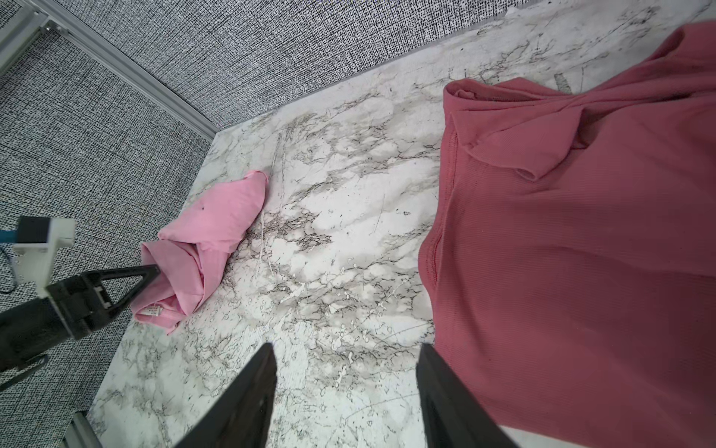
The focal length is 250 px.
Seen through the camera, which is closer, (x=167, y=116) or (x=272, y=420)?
(x=272, y=420)

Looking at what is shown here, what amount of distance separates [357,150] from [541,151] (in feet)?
0.842

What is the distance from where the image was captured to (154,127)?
705mm

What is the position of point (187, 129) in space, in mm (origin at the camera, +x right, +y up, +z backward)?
(-498, 249, -775)

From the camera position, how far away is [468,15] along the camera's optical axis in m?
0.390

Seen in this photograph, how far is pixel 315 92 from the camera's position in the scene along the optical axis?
0.548m

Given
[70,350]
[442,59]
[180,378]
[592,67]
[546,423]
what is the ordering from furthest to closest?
[70,350]
[180,378]
[442,59]
[592,67]
[546,423]

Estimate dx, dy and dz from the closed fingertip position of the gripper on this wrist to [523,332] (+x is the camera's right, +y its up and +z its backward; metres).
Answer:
(0.132, -0.031, -0.092)

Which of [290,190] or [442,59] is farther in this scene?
[290,190]

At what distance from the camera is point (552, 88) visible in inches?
10.72

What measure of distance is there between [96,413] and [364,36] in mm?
880

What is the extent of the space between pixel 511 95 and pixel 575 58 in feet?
0.264

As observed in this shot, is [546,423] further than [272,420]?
No

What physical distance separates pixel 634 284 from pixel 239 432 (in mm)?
202

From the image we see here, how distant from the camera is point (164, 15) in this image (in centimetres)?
51.4

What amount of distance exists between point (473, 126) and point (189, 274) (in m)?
0.462

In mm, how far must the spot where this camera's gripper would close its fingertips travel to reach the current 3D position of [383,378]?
189

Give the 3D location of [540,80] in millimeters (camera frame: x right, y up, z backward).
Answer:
(218, 143, -283)

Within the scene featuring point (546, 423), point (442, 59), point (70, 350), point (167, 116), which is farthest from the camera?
point (167, 116)

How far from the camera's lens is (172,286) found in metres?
0.402

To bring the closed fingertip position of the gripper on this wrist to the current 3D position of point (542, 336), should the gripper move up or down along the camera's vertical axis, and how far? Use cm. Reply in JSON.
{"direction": "down", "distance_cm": 3.0}

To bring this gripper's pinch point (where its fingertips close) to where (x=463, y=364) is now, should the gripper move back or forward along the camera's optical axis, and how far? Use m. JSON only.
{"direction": "forward", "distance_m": 0.117}

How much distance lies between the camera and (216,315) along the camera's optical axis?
429 mm

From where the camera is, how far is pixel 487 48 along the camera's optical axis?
34.1cm

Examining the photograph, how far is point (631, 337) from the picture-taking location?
140 mm

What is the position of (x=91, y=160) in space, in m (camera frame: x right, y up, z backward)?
(-0.615, 0.123, -0.598)

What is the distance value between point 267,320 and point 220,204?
0.708ft
